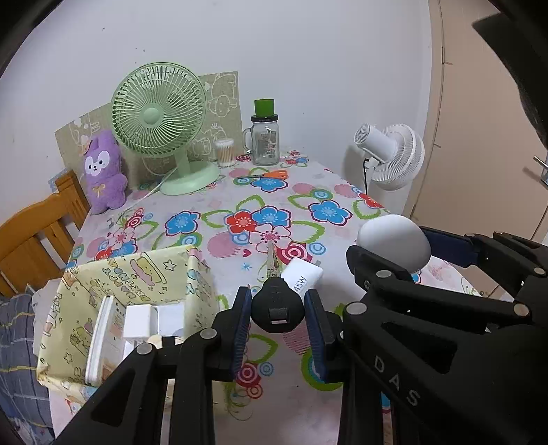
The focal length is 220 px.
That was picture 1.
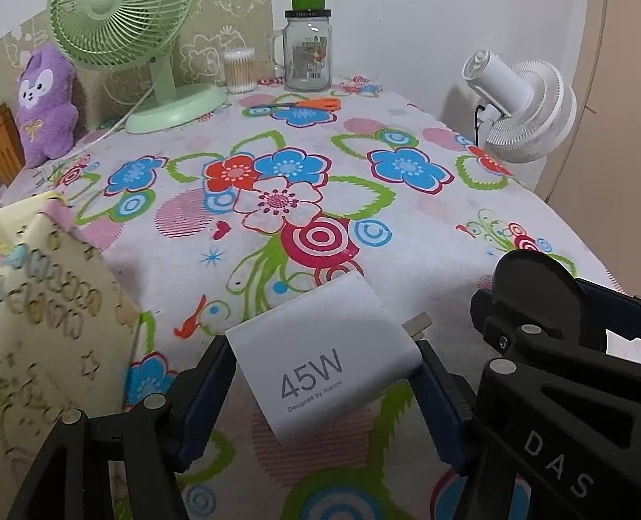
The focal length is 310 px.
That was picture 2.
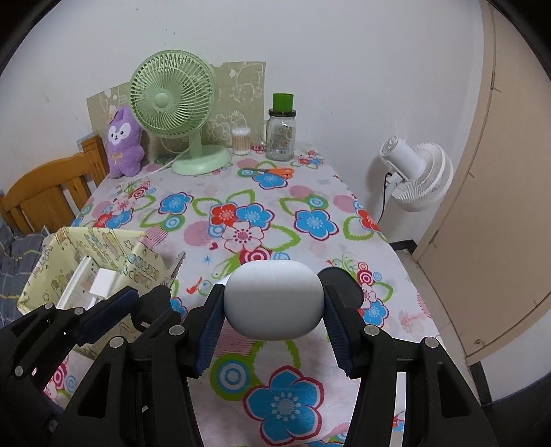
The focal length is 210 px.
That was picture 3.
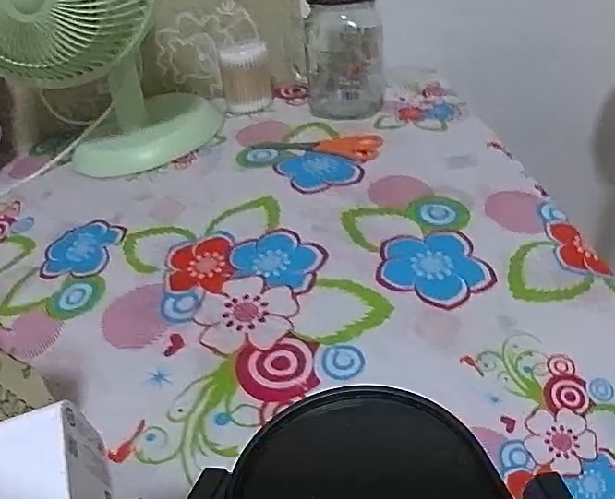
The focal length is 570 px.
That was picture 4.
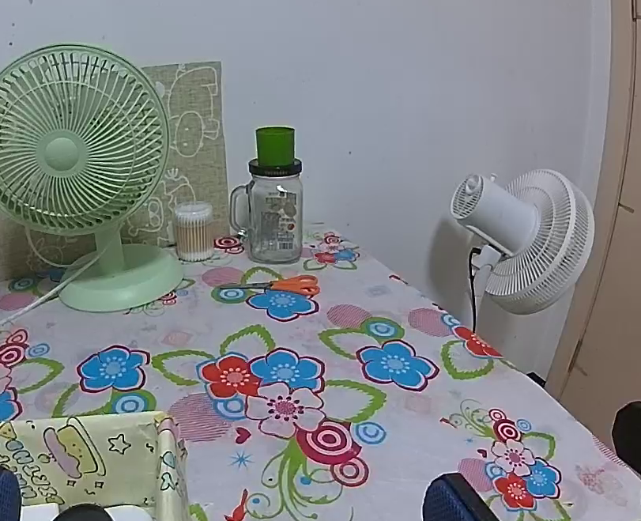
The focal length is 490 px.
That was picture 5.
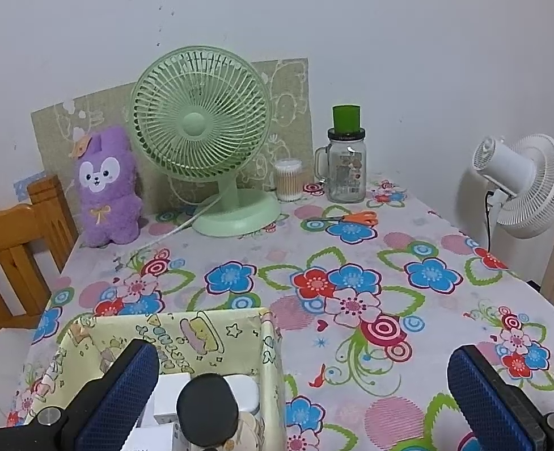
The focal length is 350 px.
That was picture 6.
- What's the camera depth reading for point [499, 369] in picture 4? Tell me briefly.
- 308 millimeters or so.
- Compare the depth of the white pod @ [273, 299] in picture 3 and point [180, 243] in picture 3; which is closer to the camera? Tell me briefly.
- I'd say the white pod @ [273, 299] in picture 3.
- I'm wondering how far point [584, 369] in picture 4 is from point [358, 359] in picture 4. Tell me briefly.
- Around 135 millimeters.
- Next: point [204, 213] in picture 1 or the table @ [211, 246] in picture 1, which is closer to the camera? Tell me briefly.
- The table @ [211, 246] in picture 1 is nearer the lens.
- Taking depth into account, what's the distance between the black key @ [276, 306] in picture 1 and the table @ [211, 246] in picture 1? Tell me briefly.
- Roughly 252 millimeters in a straight line.
